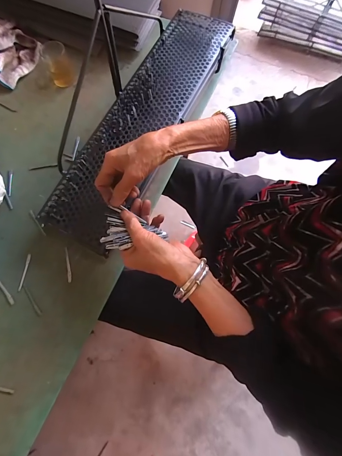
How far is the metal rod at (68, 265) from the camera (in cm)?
45.7
